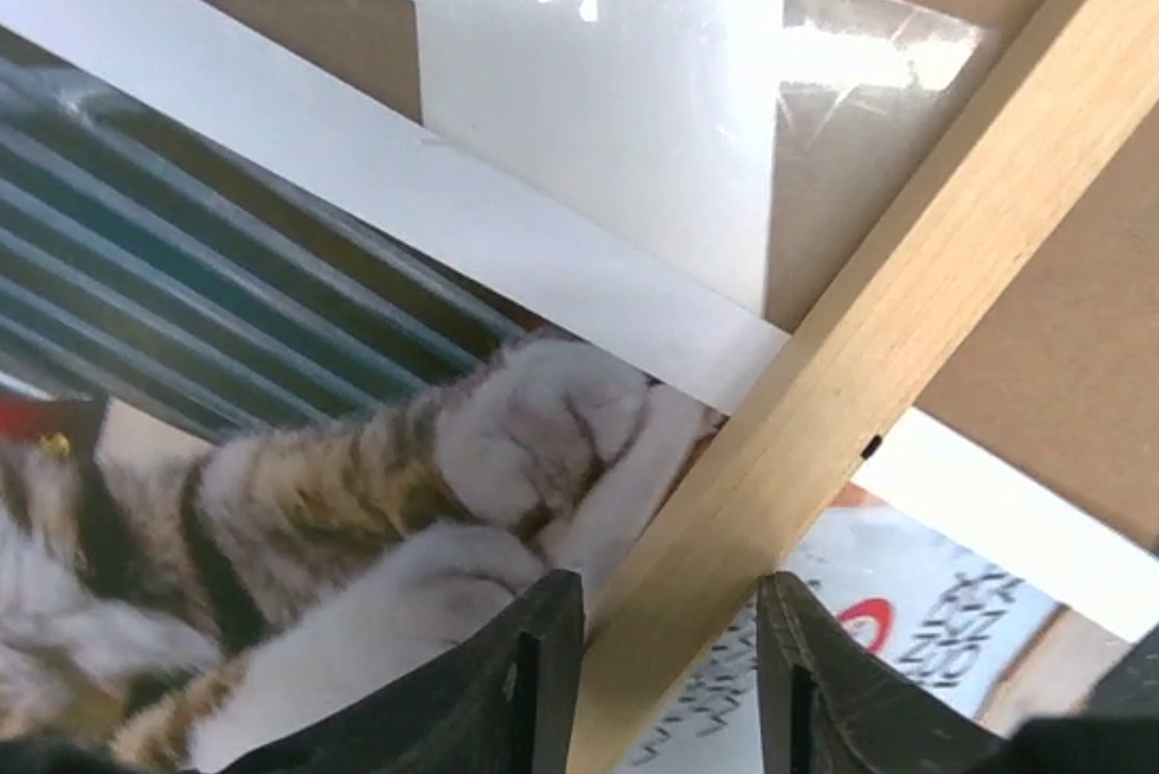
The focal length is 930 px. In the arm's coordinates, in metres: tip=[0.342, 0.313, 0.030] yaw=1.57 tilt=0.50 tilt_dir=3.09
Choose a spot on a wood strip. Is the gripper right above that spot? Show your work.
Wood strip: pixel (1108, 41)
Going straight down, the gripper lands at: (664, 591)
Offset right in the picture: about 0.061 m
Offset up in the picture: about 0.081 m
Picture right, in the arm's axes = (cos(yaw), sin(yaw)) = (cos(1.57), sin(1.57)) = (0.001, 1.000)
Picture up, in the arm's axes = (-sin(yaw), cos(yaw)) = (-1.000, 0.001)
Move = offset right * picture right + offset up * picture up = 0.061 * (0.001, 1.000) + 0.081 * (-1.000, 0.001) = (-0.081, 0.061) m
Target = tip + move = (0.342, 0.313) + (-0.081, 0.061) = (0.261, 0.374) m
Distance to move = sqrt((-0.081)^2 + 0.061^2) = 0.101 m
Lined up (within 0.02 m)? 0.101 >= 0.02, so no
